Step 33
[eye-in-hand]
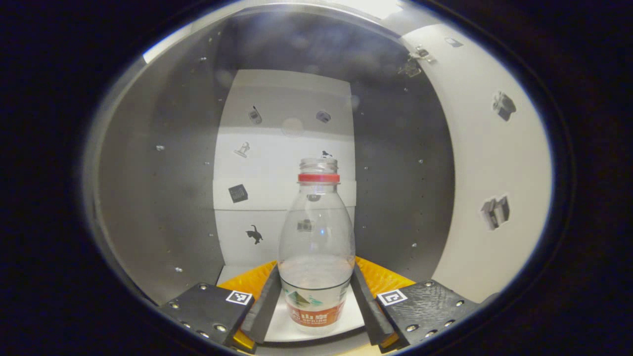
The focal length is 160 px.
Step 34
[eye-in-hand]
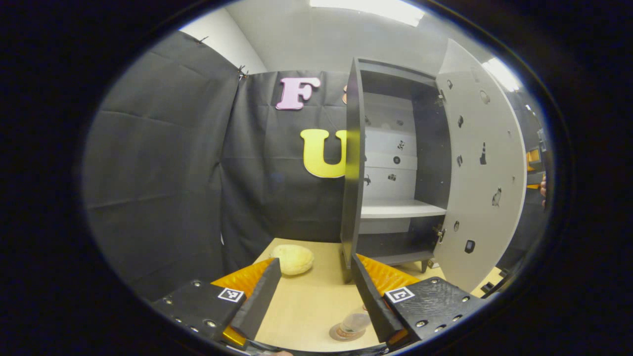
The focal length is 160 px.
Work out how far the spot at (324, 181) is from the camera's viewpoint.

34.4 inches

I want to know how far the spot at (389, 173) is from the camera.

28.5 inches

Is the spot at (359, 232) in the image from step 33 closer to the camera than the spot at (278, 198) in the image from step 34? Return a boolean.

true

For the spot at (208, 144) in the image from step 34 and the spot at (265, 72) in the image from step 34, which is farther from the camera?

the spot at (265, 72) in the image from step 34

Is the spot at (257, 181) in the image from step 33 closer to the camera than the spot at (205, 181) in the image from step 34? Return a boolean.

true

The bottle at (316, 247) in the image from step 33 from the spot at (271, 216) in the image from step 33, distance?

11.1 inches

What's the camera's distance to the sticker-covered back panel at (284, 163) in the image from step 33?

14.5 inches

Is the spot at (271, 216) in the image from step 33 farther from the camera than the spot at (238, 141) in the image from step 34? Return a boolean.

false

